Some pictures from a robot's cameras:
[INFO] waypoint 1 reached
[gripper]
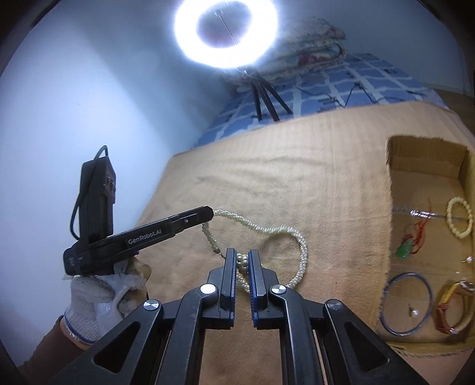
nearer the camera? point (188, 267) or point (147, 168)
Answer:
point (188, 267)
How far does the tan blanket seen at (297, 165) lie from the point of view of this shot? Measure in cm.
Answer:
32.9
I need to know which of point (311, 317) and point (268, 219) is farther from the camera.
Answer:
point (268, 219)
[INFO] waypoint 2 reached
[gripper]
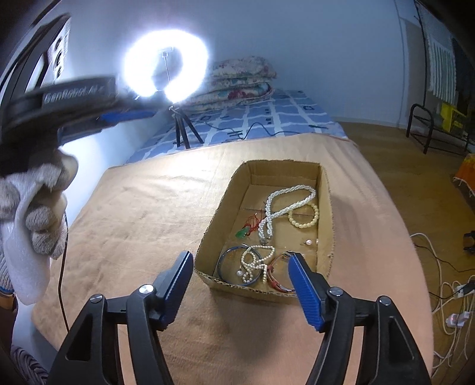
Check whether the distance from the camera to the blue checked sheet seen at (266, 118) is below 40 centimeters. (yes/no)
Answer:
no
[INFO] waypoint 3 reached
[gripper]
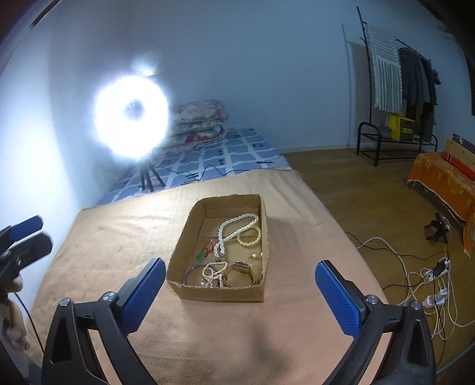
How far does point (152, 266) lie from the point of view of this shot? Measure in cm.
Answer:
9.5
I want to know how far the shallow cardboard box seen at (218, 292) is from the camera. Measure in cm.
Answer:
26.0
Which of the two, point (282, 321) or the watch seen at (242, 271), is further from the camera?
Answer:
watch seen at (242, 271)
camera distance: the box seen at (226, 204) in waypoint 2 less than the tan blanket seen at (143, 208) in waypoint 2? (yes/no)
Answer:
yes
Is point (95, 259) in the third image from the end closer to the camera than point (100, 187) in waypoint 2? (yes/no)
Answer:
yes
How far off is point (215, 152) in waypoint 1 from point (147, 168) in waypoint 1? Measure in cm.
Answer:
26.2
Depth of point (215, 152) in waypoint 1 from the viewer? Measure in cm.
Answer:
53.3
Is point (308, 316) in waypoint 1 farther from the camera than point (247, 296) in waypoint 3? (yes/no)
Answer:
no
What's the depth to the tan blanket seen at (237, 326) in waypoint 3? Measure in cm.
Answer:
25.5
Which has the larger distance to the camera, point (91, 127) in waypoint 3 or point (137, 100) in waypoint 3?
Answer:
point (91, 127) in waypoint 3
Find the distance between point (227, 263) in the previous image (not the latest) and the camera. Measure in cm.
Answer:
28.3
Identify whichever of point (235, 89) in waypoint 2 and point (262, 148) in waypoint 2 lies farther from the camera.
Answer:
point (235, 89) in waypoint 2
